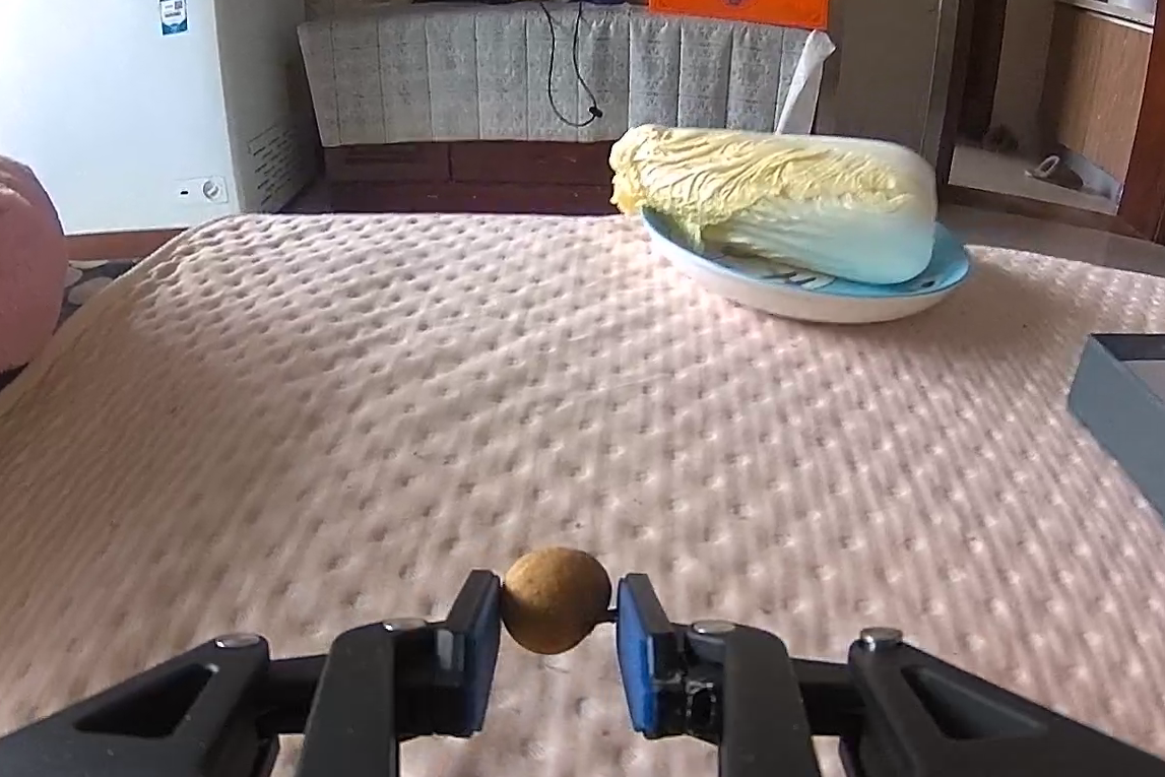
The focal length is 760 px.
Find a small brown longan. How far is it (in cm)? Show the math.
Position in the image: (555, 601)
Opposite edges: (556, 547), (556, 654)
Apparent size = 654 - 547 = 107 px
Physical size ~ 2.1 cm
Depth = focal length * physical size / apparent size = 760 * 2.1 / 107 = 14.9 cm
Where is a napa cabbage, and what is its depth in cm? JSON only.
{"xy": [776, 199], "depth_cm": 40.0}
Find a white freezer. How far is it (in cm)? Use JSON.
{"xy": [126, 92], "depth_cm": 145.3}
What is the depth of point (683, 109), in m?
1.630
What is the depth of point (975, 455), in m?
0.298
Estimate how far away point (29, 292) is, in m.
0.321
